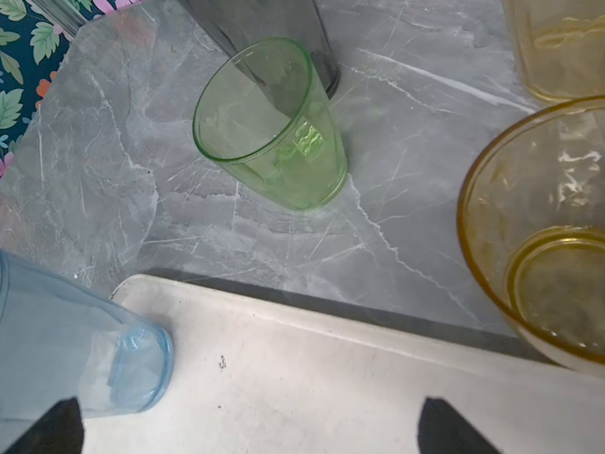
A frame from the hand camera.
- pixel x=159, y=104 depth (from camera): 17 in
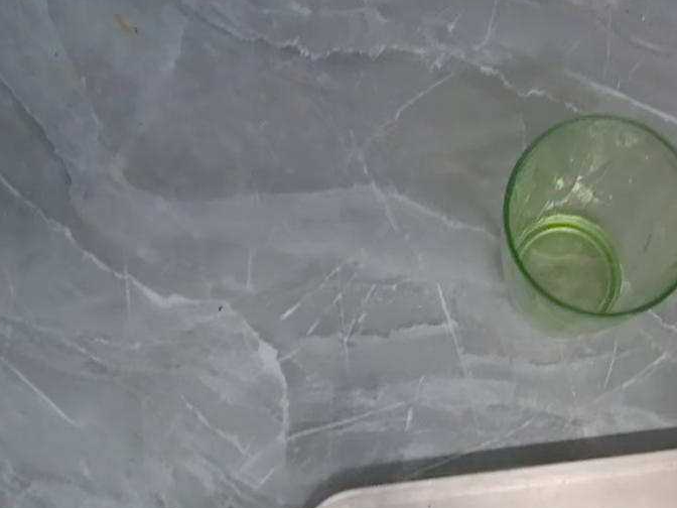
- pixel x=30, y=166 depth (from camera): 17 in
